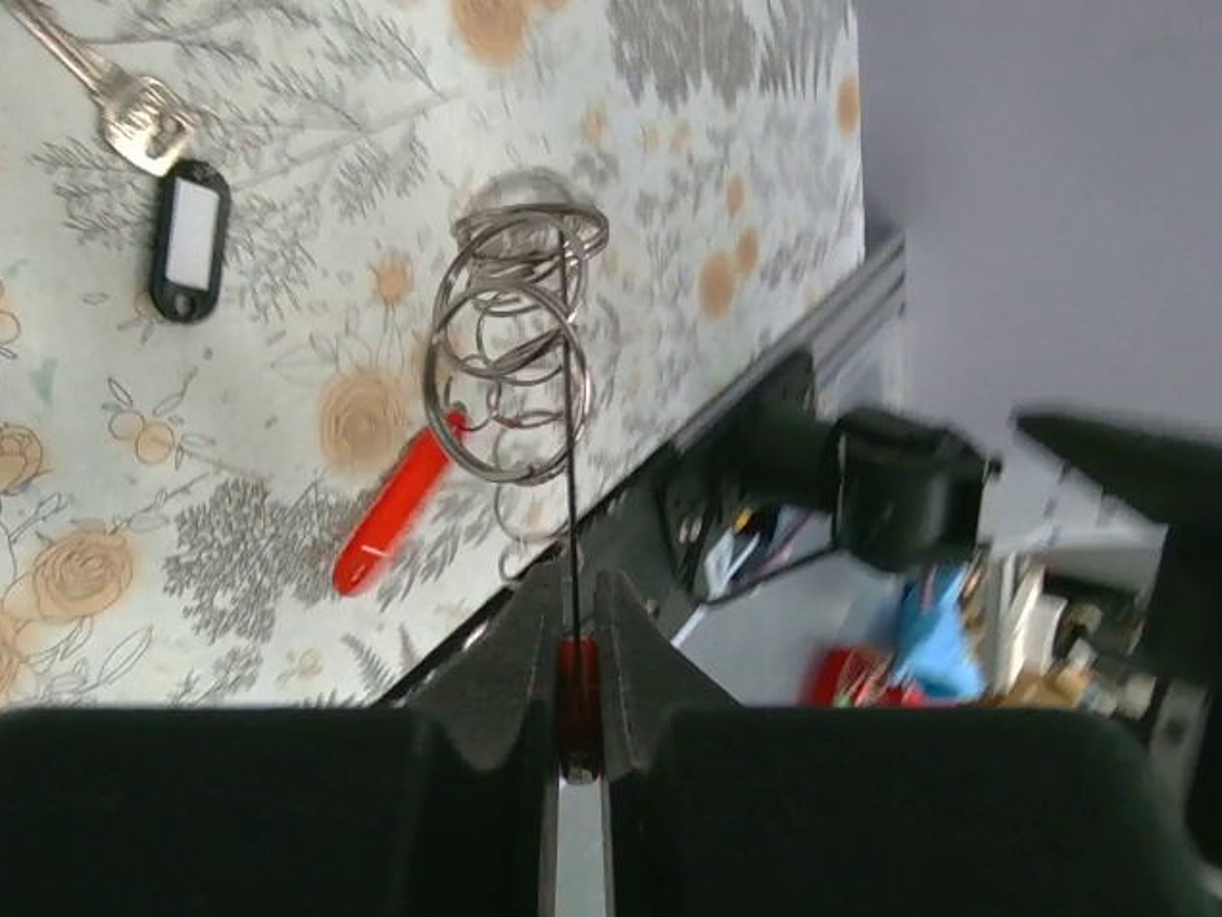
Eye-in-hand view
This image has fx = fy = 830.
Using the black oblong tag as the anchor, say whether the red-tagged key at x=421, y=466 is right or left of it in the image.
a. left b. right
b.
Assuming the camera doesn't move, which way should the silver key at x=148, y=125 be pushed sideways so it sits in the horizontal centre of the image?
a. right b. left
a.
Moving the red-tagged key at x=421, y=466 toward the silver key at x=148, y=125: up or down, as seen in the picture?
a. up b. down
a.
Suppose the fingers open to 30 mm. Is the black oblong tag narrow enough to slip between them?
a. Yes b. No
a.
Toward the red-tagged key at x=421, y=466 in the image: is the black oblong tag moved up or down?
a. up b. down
b.
